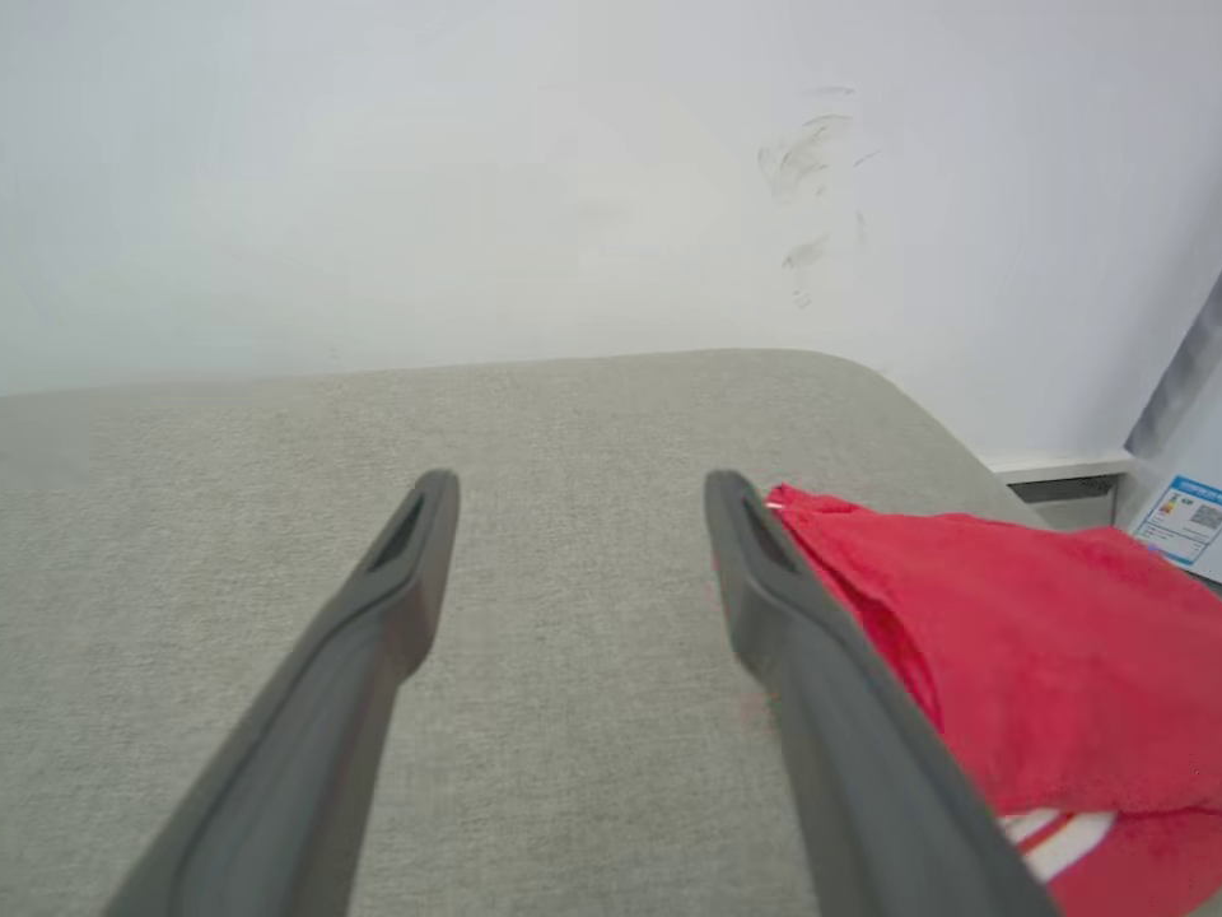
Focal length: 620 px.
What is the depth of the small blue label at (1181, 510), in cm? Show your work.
Real span ~ 8.1 cm
Endpoints: (1162, 494), (1215, 538)
Span in the image = sqrt((1215 - 1162)**2 + (538 - 494)**2) = 69 px
Distance = focal length * real span / span in the image = 620 * 8.1 / 69 = 72.8 cm
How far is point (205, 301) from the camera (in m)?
0.579
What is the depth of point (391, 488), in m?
0.330
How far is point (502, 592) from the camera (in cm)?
27.2
